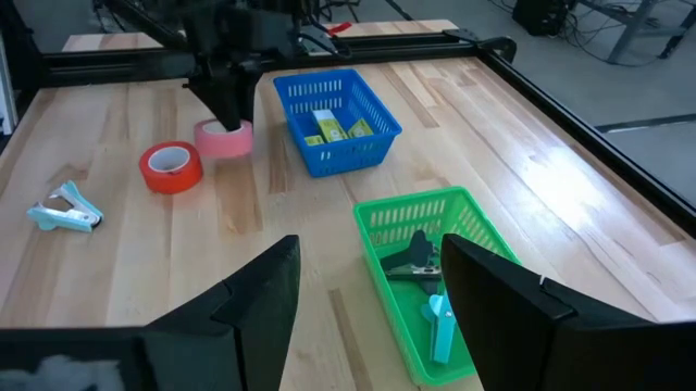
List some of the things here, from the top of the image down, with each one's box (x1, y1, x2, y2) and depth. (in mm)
- blue plastic basket: [274, 70, 401, 177]; 498 mm
- red tape roll: [139, 141, 202, 194]; 390 mm
- light blue clamp: [27, 180, 103, 232]; 332 mm
- green plastic basket: [355, 187, 520, 386]; 331 mm
- black clamp: [381, 230, 442, 295]; 296 mm
- light blue clamp: [422, 293, 457, 364]; 266 mm

